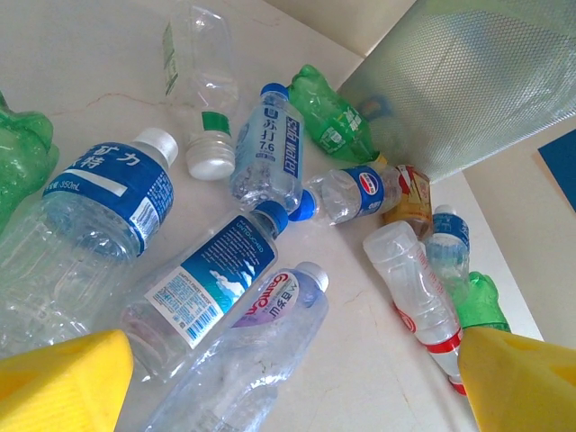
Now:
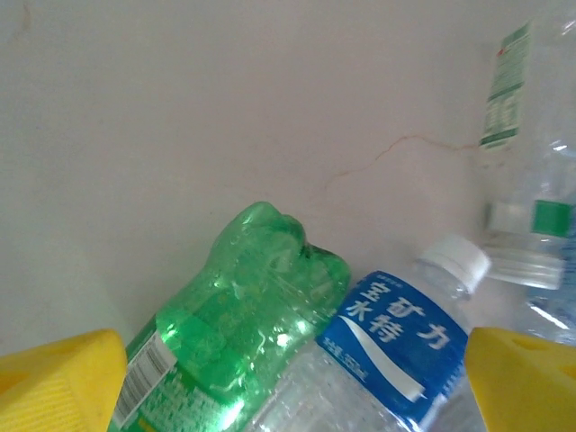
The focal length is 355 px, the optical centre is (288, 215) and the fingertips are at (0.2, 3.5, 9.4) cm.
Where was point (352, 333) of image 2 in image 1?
[66, 172]
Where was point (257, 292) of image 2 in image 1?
out of view
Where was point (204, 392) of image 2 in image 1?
out of view
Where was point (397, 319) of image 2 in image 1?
[100, 156]
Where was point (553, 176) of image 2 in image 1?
[208, 97]
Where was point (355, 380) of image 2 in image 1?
[70, 192]
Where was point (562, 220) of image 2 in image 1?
[224, 123]
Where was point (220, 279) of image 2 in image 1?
out of view
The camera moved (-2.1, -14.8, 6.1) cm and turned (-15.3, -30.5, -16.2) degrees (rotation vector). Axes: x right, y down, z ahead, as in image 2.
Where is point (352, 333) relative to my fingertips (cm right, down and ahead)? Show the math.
In image 1: (66, 172)
Lens distortion: small
Corrected for the turn = (66, 172) rotated by (15.3, 30.5, 16.2) degrees = (301, 52)
Shift in y = 52 - 333 = -281 px
Pixels from centre = 52 - 215 = -163 px
Depth = (focal length · move down - pixels from centre · move ahead) / shift = (355 · (-14.8) - (-163) · 6.1) / (-281) = (-5254 - (-994.3)) / (-281) = -4259.7 / (-281) = 15.2 cm
Right of the camera = (x - centre x) · depth / focal length = (352 - 288) · 15.2 / 355 = 2.7 cm
Down from the camera = (y - centre y) · depth / focal length = (333 - 215) · 15.2 / 355 = 5.1 cm
Offset = (right, down, depth) - fingertips = (2.7, 5.1, 15.2) - (0.2, 3.5, 9.4) = (2.5, 1.6, 5.8) cm
Between the fingers? no
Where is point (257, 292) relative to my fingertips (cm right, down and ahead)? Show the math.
In image 1: out of view, so can't triangulate
Depth by eye ≈ 13.5 cm
Right of the camera = (x - centre x) · depth / focal length = (257 - 288) · 13.5 / 355 = -1.2 cm
Down from the camera = (y - centre y) · depth / focal length = (292 - 215) · 13.5 / 355 = 2.9 cm
Offset = (right, down, depth) - fingertips = (-1.2, 2.9, 13.5) - (0.2, 3.5, 9.4) = (-1.4, -0.6, 4.1) cm
Between the fingers? no
